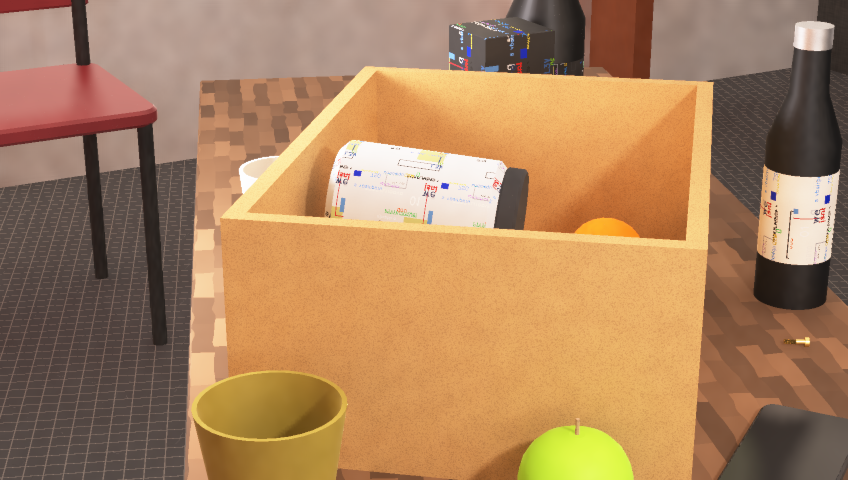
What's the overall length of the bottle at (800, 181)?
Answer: 9.3 in
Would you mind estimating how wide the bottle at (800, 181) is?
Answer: 2.3 in
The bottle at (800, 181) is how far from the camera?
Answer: 45.9 in
